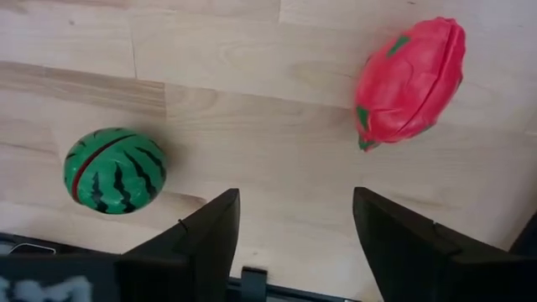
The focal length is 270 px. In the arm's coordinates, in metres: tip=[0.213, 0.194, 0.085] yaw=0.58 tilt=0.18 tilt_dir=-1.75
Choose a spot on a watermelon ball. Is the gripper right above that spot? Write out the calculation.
Watermelon ball: at (114, 166)
Spot straight below the gripper: (301, 116)
Offset right in the image ≈ -0.113 m
Offset up in the image ≈ -0.019 m
Image right, in the arm's axes = (cos(yaw), sin(yaw)) = (cos(0.58), sin(0.58)) = (0.836, 0.548)
Image up, in the arm's axes = (-sin(yaw), cos(yaw)) = (-0.548, 0.836)
Move = offset right * image right + offset up * image up = -0.113 * (0.836, 0.548) + (-0.019) * (-0.548, 0.836) = (-0.084, -0.078) m
New position = tip + move = (0.213, 0.194) + (-0.084, -0.078) = (0.129, 0.116) m
Distance to move = sqrt((-0.084)^2 + (-0.078)^2) = 0.115 m
Lined up (within 0.02 m)? 0.115 >= 0.02, so no
